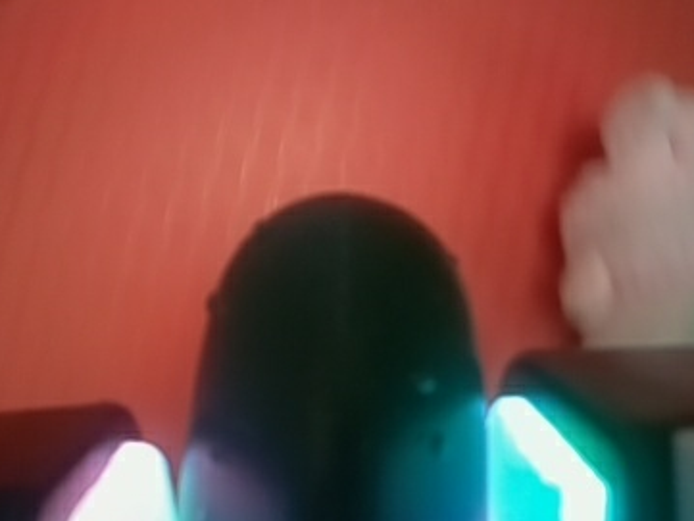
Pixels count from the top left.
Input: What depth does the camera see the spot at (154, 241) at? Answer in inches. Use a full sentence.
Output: The range from the camera to the spot at (154, 241) is 6.9 in.
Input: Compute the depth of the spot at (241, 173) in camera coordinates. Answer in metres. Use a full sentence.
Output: Seen from the camera, the spot at (241, 173) lies at a depth of 0.175 m.
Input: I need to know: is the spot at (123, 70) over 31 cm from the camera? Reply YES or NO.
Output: NO.
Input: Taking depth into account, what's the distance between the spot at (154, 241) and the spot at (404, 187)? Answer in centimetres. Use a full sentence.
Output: The vector from the spot at (154, 241) to the spot at (404, 187) has a length of 7.1 cm.
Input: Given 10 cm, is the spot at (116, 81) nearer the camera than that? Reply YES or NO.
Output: NO.
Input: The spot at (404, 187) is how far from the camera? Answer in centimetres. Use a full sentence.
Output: From where the picture was taken, the spot at (404, 187) is about 17.9 cm away.
